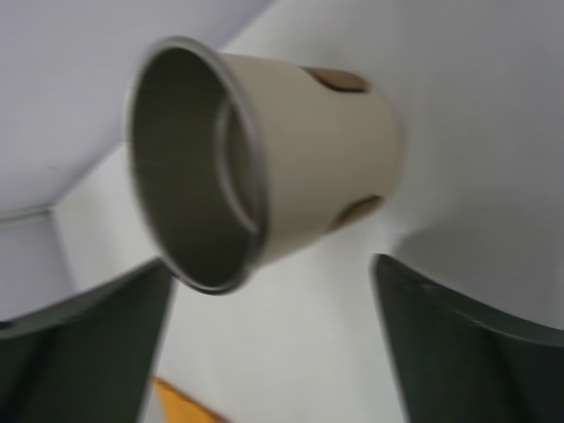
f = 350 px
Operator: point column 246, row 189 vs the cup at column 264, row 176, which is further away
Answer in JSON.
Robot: {"answer": "point column 246, row 189"}
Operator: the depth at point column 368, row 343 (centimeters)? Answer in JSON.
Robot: {"answer_cm": 17.1}
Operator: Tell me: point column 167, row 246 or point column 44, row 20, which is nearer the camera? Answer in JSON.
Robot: {"answer": "point column 167, row 246"}
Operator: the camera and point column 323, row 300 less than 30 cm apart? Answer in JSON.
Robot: {"answer": true}
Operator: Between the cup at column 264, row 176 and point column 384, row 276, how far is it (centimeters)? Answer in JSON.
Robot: {"answer_cm": 7.4}
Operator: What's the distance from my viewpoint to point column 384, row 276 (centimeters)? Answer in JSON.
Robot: {"answer_cm": 13.6}
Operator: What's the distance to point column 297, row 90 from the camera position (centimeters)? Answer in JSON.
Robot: {"answer_cm": 10.1}
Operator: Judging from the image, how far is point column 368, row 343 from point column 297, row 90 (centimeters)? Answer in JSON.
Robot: {"answer_cm": 12.8}
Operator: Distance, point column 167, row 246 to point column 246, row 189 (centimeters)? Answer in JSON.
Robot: {"answer_cm": 4.2}
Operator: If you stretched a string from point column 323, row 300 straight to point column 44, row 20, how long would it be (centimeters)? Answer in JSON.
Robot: {"answer_cm": 19.1}
